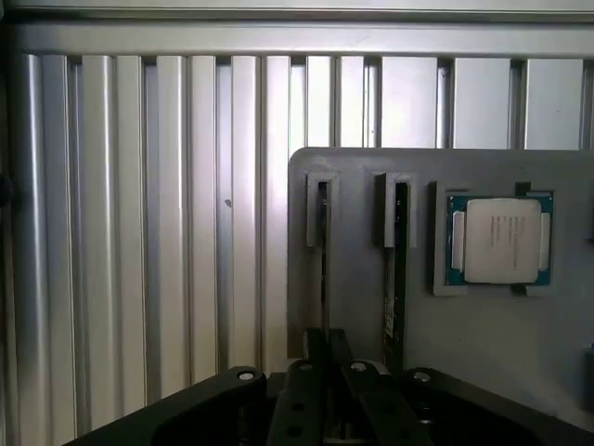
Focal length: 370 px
Distance of the grey holder at pixel (357, 279) from the lens?
(A) 68.6 centimeters
(B) 44.9 centimeters
(C) 19.2 centimeters
(D) 29.3 centimeters
(C)
Need the farther of pixel (517, 417) and the bench at pixel (139, 232) from the camera.
(A) pixel (517, 417)
(B) the bench at pixel (139, 232)
(B)
Does the ram at pixel (394, 287) sit beyond the 43 centimeters mark from the camera?
(A) No
(B) Yes
(A)
How far back from the lens is pixel (95, 60)?
(A) 2.5 centimeters
(B) 9.8 centimeters
(C) 4.9 centimeters
(D) 19.6 centimeters
(D)
